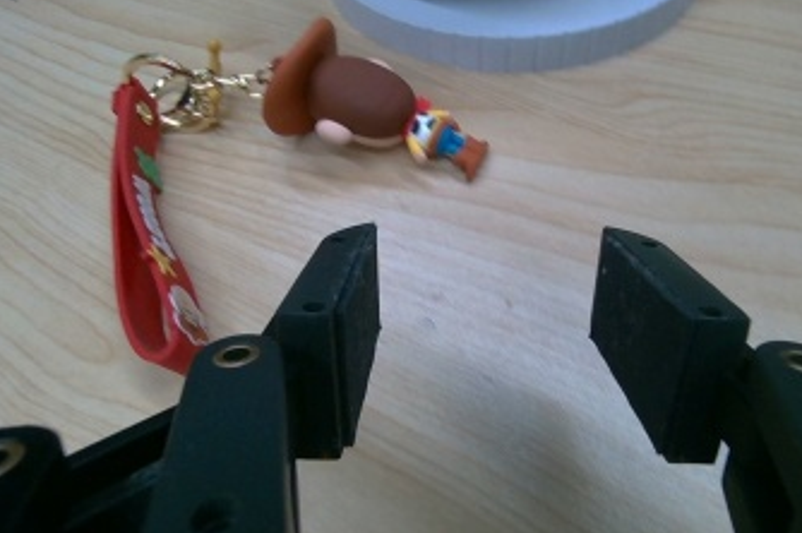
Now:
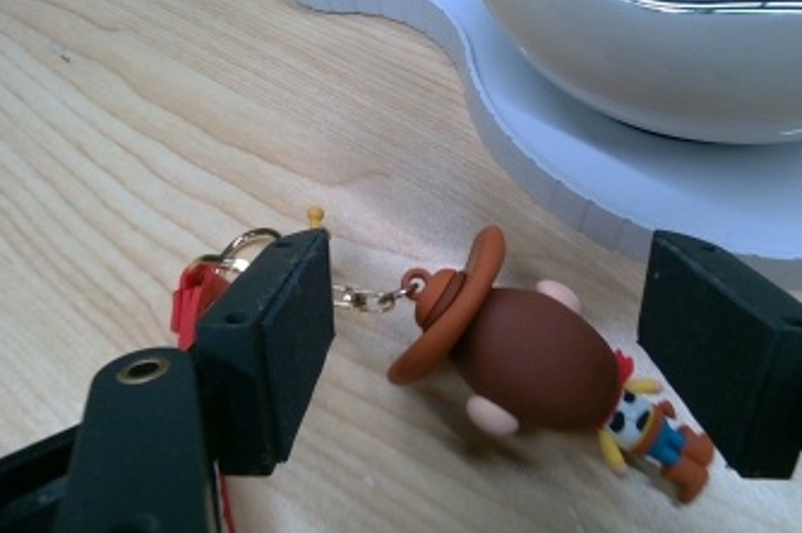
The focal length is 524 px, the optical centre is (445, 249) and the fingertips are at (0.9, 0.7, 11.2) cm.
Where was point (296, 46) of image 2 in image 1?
out of view
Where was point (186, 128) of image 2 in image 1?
[117, 31]
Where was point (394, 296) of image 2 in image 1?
[264, 73]
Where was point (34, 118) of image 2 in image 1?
out of view
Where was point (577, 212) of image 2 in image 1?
[402, 37]
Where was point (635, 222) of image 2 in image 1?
[436, 29]
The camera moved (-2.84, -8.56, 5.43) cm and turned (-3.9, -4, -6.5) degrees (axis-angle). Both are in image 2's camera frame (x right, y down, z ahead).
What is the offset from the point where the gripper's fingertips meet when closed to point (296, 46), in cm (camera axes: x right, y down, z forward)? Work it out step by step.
Match in image 1: out of view, so can't triangulate
Depth by eye ≈ 19.3 cm
Right of the camera = (x − centre x) × depth / focal length = (296 − 445) × 19.3 / 524 = -5.5 cm
Down from the camera = (y − centre y) × depth / focal length = (46 − 249) × 19.3 / 524 = -7.5 cm
Offset = (right, down, depth) − fingertips = (-5.5, -7.5, 19.3) − (0.9, 0.7, 11.2) = (-6.4, -8.2, 8.1) cm
Between the fingers? no
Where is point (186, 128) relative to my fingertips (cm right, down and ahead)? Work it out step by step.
Match in image 1: (117, 31)
Lens distortion: small
With the camera's turn undone = (117, 31) rotated by (3.9, 4, 6.5) degrees = (184, -37)
Shift in y = -37 − 128 = -165 px
Pixels from centre = -37 − 249 = -286 px
Depth = (focal length × move down − pixels from centre × move ahead) / shift = (524 × (-8.56) − (-286) × 5.43) / (-165) = (-4485.44 − (-1552.98)) / (-165) = -2932.46 / (-165) = 17.8 cm
Right of the camera = (x − centre x) × depth / focal length = (186 − 445) × 17.8 / 524 = -8.8 cm
Down from the camera = (y − centre y) × depth / focal length = (128 − 249) × 17.8 / 524 = -4.1 cm
Offset = (right, down, depth) − fingertips = (-8.8, -4.1, 17.8) − (0.9, 0.7, 11.2) = (-9.7, -4.8, 6.6) cm
Between the fingers? no
